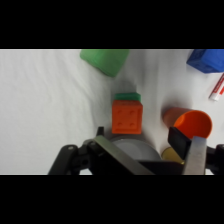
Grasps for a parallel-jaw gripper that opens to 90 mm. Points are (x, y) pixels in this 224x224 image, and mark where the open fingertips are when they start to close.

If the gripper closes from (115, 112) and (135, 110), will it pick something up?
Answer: No

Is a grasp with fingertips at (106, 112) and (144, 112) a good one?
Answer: Yes

